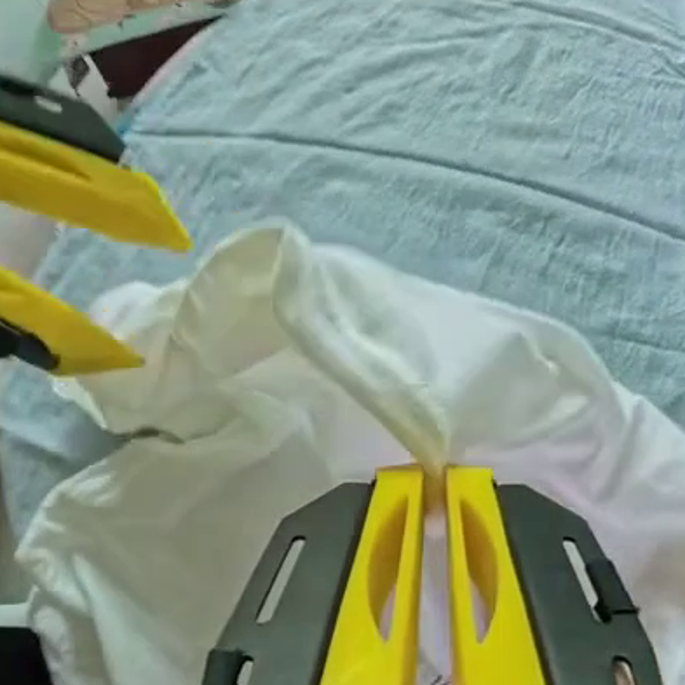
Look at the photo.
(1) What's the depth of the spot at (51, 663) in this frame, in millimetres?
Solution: Approximately 220 millimetres
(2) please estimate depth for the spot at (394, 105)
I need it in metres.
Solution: Approximately 0.363 metres
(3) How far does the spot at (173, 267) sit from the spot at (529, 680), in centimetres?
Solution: Approximately 31.2 centimetres
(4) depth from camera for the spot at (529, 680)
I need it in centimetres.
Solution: Approximately 5.5 centimetres
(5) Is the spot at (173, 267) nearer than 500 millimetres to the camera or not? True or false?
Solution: True
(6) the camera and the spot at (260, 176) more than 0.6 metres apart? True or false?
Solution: False
